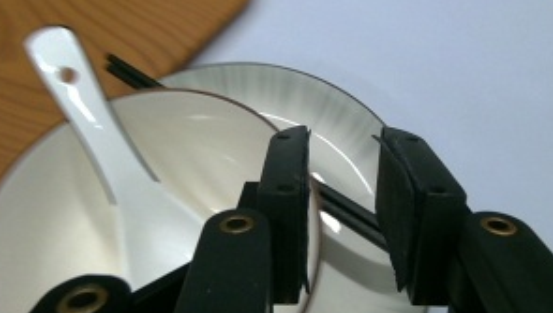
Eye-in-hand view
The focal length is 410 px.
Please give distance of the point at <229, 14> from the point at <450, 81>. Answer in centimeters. 15.1 centimeters
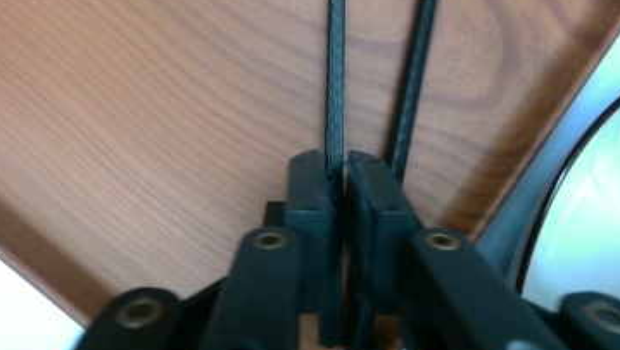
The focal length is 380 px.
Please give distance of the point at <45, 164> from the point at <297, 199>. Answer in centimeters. 8.4 centimeters
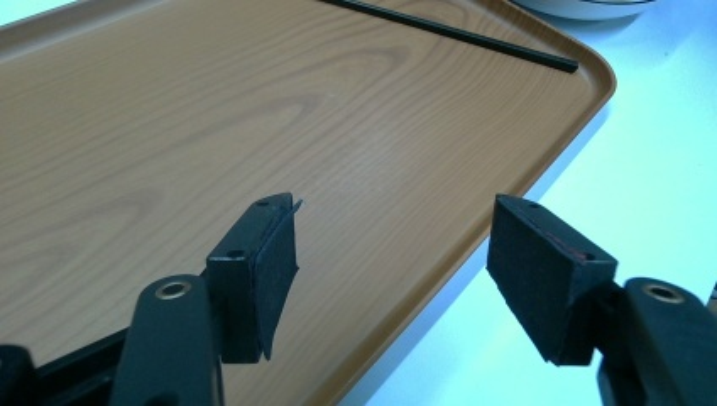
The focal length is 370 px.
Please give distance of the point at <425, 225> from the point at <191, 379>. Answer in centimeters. 14.2 centimeters
